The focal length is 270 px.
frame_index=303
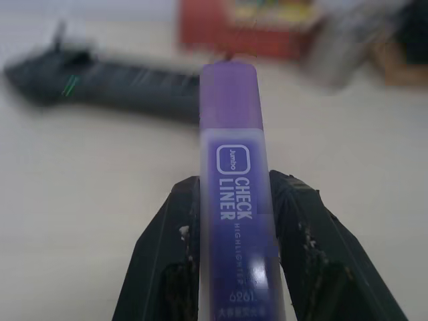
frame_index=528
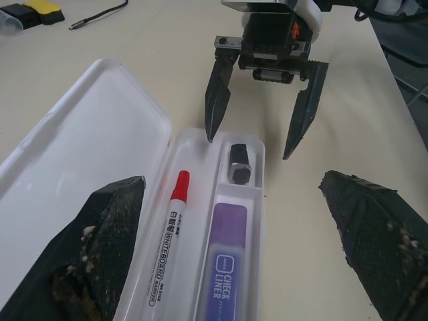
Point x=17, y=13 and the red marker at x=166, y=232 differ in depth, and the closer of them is the red marker at x=166, y=232.
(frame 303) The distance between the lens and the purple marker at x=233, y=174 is 8.9 centimeters.
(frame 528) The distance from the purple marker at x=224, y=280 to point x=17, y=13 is 53.1 centimeters.
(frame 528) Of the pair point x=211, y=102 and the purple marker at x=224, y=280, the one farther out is point x=211, y=102.
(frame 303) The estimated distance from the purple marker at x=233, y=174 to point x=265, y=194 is 1.3 centimeters.
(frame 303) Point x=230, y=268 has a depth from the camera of 7.5 centimeters.
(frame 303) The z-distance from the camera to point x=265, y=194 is 8.5 centimeters.
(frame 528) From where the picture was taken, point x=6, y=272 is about 12.5 centimeters away.
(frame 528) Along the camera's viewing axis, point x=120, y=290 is 7.5 centimeters out.
